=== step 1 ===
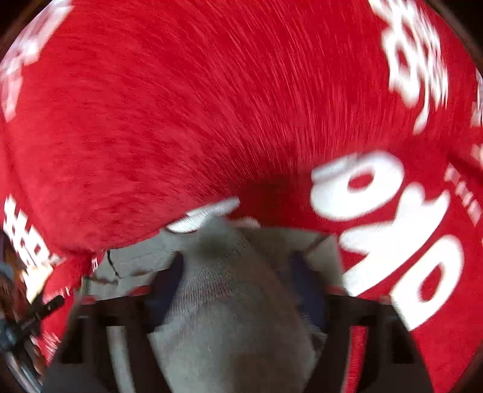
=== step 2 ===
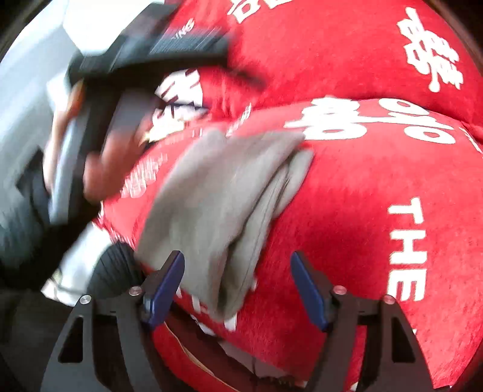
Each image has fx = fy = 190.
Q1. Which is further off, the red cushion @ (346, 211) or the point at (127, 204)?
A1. point at (127, 204)

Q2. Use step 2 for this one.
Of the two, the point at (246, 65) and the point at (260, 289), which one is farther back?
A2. point at (246, 65)

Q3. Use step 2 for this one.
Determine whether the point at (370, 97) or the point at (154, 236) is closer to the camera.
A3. point at (154, 236)

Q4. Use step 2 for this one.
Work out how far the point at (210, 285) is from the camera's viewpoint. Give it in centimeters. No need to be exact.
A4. 16

